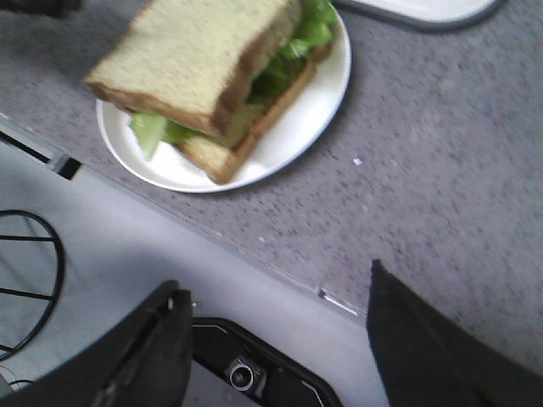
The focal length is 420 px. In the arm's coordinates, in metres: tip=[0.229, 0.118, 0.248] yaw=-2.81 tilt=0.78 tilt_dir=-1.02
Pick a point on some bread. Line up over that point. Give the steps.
Bread: pixel (208, 71)
Going straight down, the gripper lands at: (330, 340)
Offset right in the image ≈ -0.049 m
Offset up in the image ≈ 0.138 m
Image right, in the arm's axes = (cos(yaw), sin(yaw)) = (cos(-2.81), sin(-2.81)) = (-0.946, -0.326)
Image up, in the arm's axes = (-sin(yaw), cos(yaw)) = (0.326, -0.946)
Move = offset right * image right + offset up * image up = -0.049 * (-0.946, -0.326) + 0.138 * (0.326, -0.946) = (0.091, -0.115) m
Target = tip + move = (0.229, 0.118) + (0.091, -0.115) = (0.320, 0.003) m
Length of the move = sqrt(0.091^2 + (-0.115)^2) = 0.147 m
Lined up before moving (within 0.02 m)? 0.147 >= 0.02, so no
